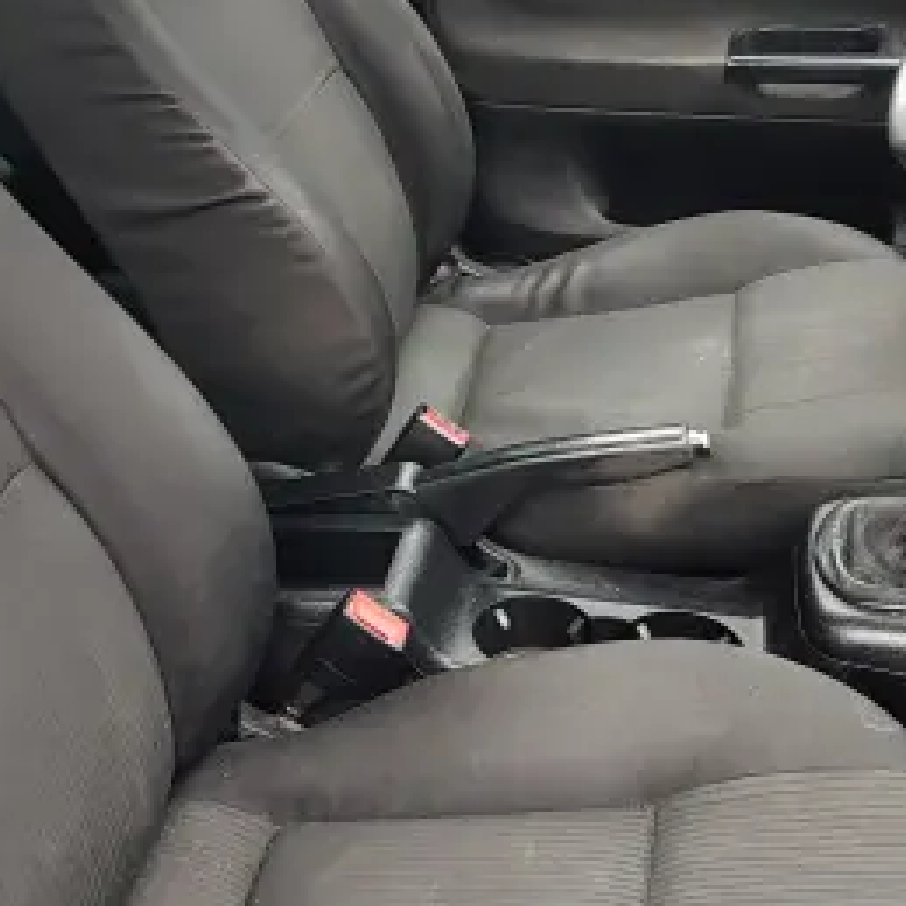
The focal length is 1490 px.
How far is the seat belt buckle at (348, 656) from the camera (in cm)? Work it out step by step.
Edges: (390, 604), (299, 723)
Actual size ≈ 10.0 cm
Size in pixels = √((390 − 299)² + (723 − 604)²) = 150 px
Distance = focal length × actual size ÷ size in pixels = 1490 × 10.0 ÷ 150 = 99.3 cm
